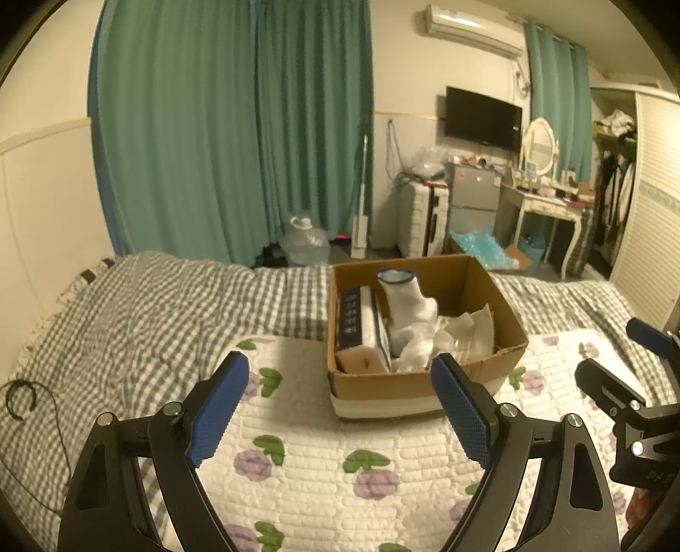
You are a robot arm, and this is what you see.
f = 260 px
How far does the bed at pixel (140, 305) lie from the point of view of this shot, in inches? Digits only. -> 17
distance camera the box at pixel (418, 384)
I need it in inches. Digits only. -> 9
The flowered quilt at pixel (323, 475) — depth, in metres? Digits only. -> 0.23
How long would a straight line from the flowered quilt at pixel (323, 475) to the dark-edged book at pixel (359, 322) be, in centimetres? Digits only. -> 18
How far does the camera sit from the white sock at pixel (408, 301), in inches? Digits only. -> 12
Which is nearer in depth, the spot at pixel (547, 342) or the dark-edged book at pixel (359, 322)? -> dark-edged book at pixel (359, 322)
